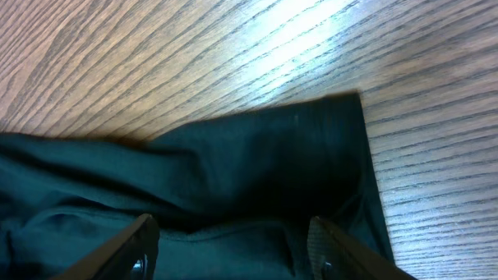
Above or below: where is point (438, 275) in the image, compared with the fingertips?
Below.
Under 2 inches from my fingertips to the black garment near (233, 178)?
No.
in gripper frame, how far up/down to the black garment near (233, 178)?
Down: 1.3 inches.
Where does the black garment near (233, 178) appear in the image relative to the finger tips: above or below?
Above.
